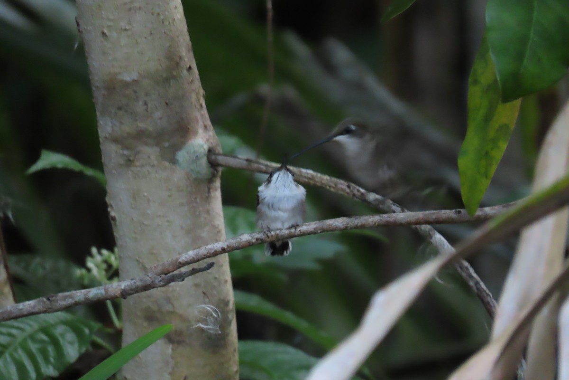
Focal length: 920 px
- the green leaf seen at (483, 130) measured length: 11 centimetres.
- camera depth of the green leaf seen at (483, 130): 59 centimetres.
- line length the green leaf seen at (483, 130) to the white-breasted hummingbird seen at (280, 206): 22 centimetres.
